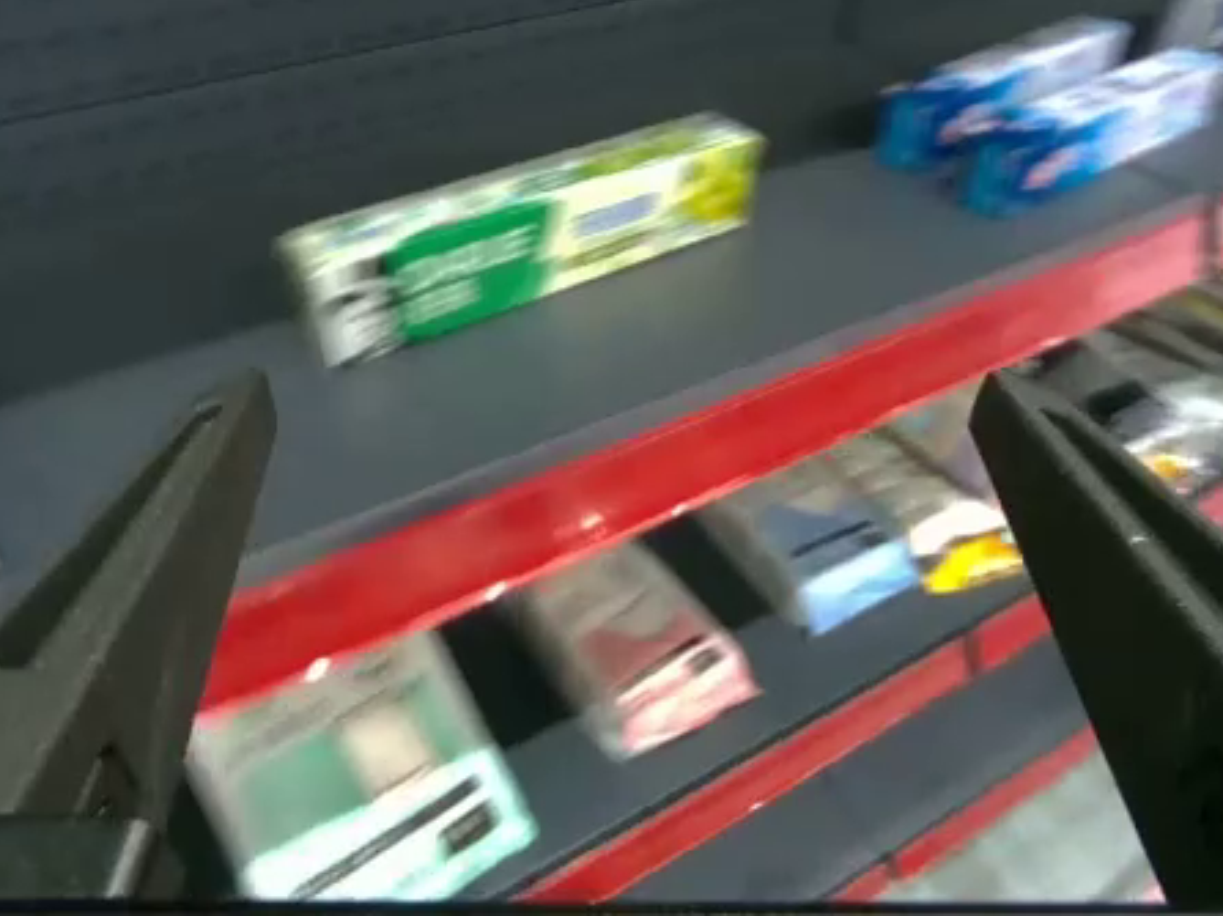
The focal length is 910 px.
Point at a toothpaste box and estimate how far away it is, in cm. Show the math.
Position in the image: (1076, 133)
Edges: (1081, 87), (1113, 165)
Size in pixels = sqrt((1113 - 1081)**2 + (165 - 87)**2) = 84 px
Real size ~ 4.7 cm
Distance = focal length * real size / size in pixels = 910 * 4.7 / 84 = 50.9 cm
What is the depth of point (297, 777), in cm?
59.7
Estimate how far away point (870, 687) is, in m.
0.751
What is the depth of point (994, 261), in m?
0.436
